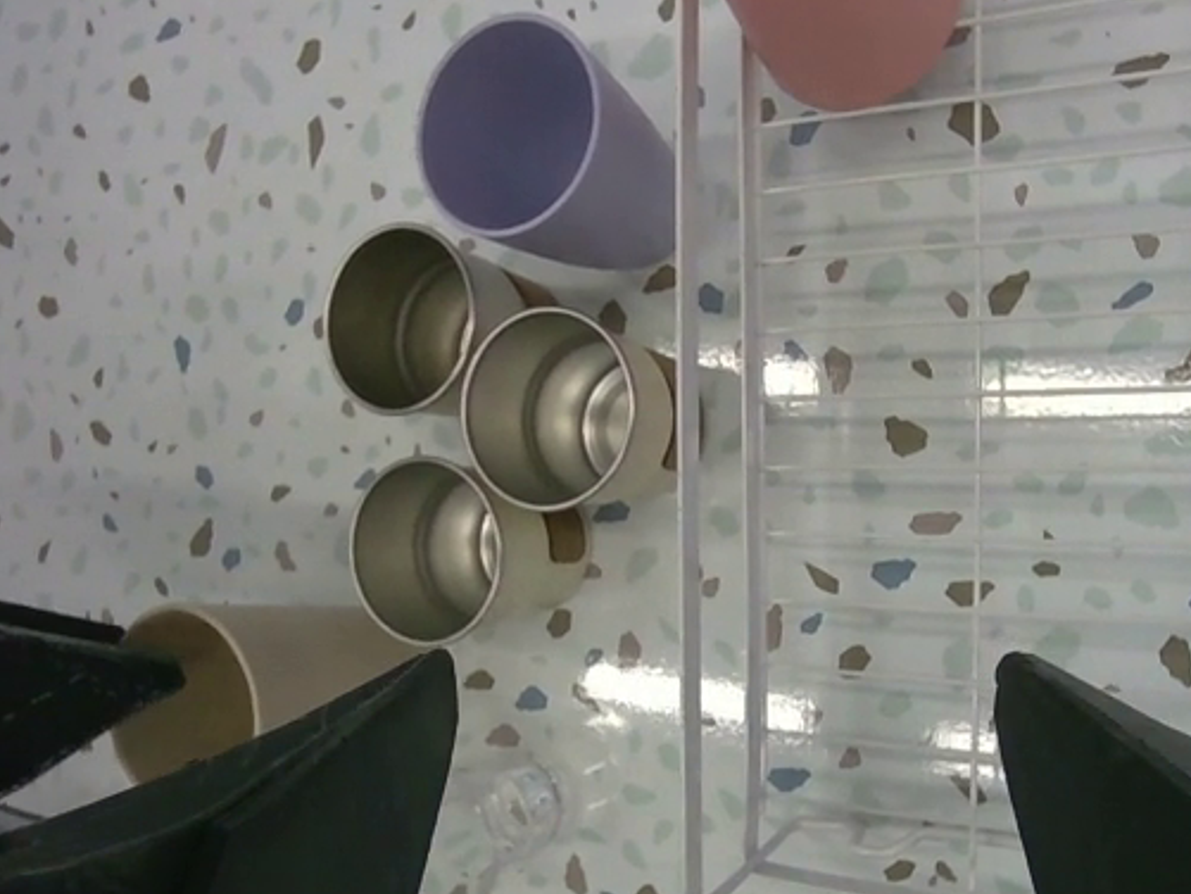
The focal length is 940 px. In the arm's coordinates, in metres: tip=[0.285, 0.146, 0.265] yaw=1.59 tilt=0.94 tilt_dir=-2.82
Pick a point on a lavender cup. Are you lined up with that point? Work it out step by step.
Lavender cup: at (540, 155)
Where the gripper would land if it went straight down: (965, 611)
Error right in the image: about -0.159 m
Error up in the image: about 0.188 m
Image right, in the arm's axes = (cos(yaw), sin(yaw)) = (cos(1.59), sin(1.59)) = (-0.019, 1.000)
Image up, in the arm's axes = (-sin(yaw), cos(yaw)) = (-1.000, -0.019)
Move = error right * image right + error up * image up = -0.159 * (-0.019, 1.000) + 0.188 * (-1.000, -0.019) = (-0.185, -0.163) m
New position = tip + move = (0.285, 0.146) + (-0.185, -0.163) = (0.100, -0.017) m
Length of the move = sqrt((-0.185)^2 + (-0.163)^2) = 0.247 m
Lined up (within 0.02 m)? 0.247 >= 0.02, so no
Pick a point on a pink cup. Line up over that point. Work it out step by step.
Pink cup: at (842, 43)
Where the gripper would land if it went straight down: (965, 611)
Error right in the image: about -0.023 m
Error up in the image: about 0.188 m
Image right, in the arm's axes = (cos(yaw), sin(yaw)) = (cos(1.59), sin(1.59)) = (-0.019, 1.000)
Image up, in the arm's axes = (-sin(yaw), cos(yaw)) = (-1.000, -0.019)
Move = error right * image right + error up * image up = -0.023 * (-0.019, 1.000) + 0.188 * (-1.000, -0.019) = (-0.188, -0.027) m
New position = tip + move = (0.285, 0.146) + (-0.188, -0.027) = (0.097, 0.119) m
Length of the move = sqrt((-0.188)^2 + (-0.027)^2) = 0.190 m
Lined up already (within 0.02 m)? 0.190 >= 0.02, so no
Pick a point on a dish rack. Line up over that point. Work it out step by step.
Dish rack: at (1106, 312)
Where the gripper would land if it went straight down: (965, 611)
Error right in the image: about 0.054 m
Error up in the image: about 0.115 m
Image right, in the arm's axes = (cos(yaw), sin(yaw)) = (cos(1.59), sin(1.59)) = (-0.019, 1.000)
Image up, in the arm's axes = (-sin(yaw), cos(yaw)) = (-1.000, -0.019)
Move = error right * image right + error up * image up = 0.054 * (-0.019, 1.000) + 0.115 * (-1.000, -0.019) = (-0.116, 0.052) m
New position = tip + move = (0.285, 0.146) + (-0.116, 0.052) = (0.169, 0.198) m
Length of the move = sqrt((-0.116)^2 + 0.052^2) = 0.127 m
Lined up already (within 0.02 m)? 0.127 >= 0.02, so no
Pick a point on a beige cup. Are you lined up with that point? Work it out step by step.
Beige cup: at (262, 666)
Where the gripper would land if it went straight down: (965, 611)
Error right in the image: about -0.251 m
Error up in the image: about -0.020 m
Image right, in the arm's axes = (cos(yaw), sin(yaw)) = (cos(1.59), sin(1.59)) = (-0.019, 1.000)
Image up, in the arm's axes = (-sin(yaw), cos(yaw)) = (-1.000, -0.019)
Move = error right * image right + error up * image up = -0.251 * (-0.019, 1.000) + (-0.020) * (-1.000, -0.019) = (0.025, -0.251) m
New position = tip + move = (0.285, 0.146) + (0.025, -0.251) = (0.310, -0.105) m
Length of the move = sqrt(0.025^2 + (-0.251)^2) = 0.252 m
Lined up (within 0.02 m)? 0.252 >= 0.02, so no
